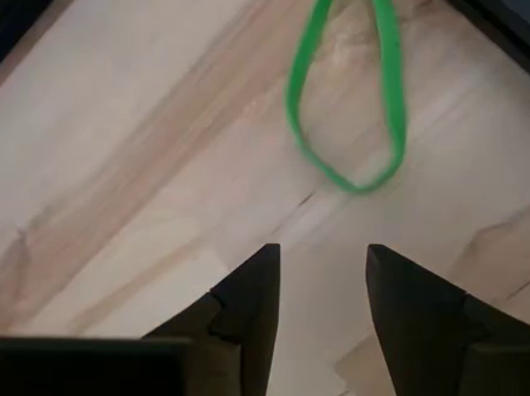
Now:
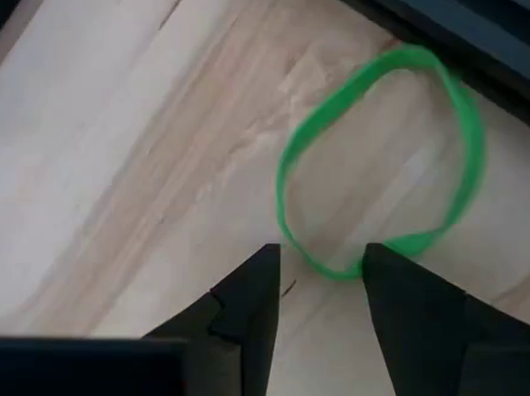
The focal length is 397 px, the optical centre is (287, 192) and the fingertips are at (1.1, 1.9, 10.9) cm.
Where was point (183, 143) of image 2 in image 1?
[236, 66]
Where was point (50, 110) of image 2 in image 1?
[130, 25]
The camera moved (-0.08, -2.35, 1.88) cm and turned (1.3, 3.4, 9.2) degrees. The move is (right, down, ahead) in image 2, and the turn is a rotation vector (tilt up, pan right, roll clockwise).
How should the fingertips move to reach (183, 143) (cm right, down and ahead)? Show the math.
Match in image 1: (236, 66)
Lens distortion: small
Corrected for the turn = (236, 66) rotated by (-1.3, -3.4, -9.2) degrees = (193, 86)
Disparity in y = 86 - 143 = -57 px
Pixels from centre = 86 - 192 = -106 px
Depth = (focal length * move down - pixels from centre * move ahead) / disparity = (397 * (-2.35) - (-106) * 1.88) / (-57) = (-932.95 - (-199.28)) / (-57) = -733.67 / (-57) = 12.9 cm
Right of the camera = (x - centre x) * depth / focal length = (183 - 287) * 12.9 / 397 = -3.4 cm
Down from the camera = (y - centre y) * depth / focal length = (143 - 192) * 12.9 / 397 = -1.6 cm
Offset = (right, down, depth) - fingertips = (-3.4, -1.6, 12.9) - (1.1, 1.9, 10.9) = (-4.5, -3.5, 2.0) cm
Between the fingers? no
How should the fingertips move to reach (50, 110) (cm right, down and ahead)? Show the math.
Match in image 1: (130, 25)
Lens distortion: small
Corrected for the turn = (130, 25) rotated by (-1.3, -3.4, -9.2) degrees = (79, 61)
Disparity in y = 61 - 110 = -49 px
Pixels from centre = 61 - 192 = -131 px
Depth = (focal length * move down - pixels from centre * move ahead) / disparity = (397 * (-2.35) - (-131) * 1.88) / (-49) = (-932.95 - (-246.28)) / (-49) = -686.67 / (-49) = 14.0 cm
Right of the camera = (x - centre x) * depth / focal length = (50 - 287) * 14.0 / 397 = -8.4 cm
Down from the camera = (y - centre y) * depth / focal length = (110 - 192) * 14.0 / 397 = -2.9 cm
Offset = (right, down, depth) - fingertips = (-8.4, -2.9, 14.0) - (1.1, 1.9, 10.9) = (-9.5, -4.8, 3.1) cm
Between the fingers? no
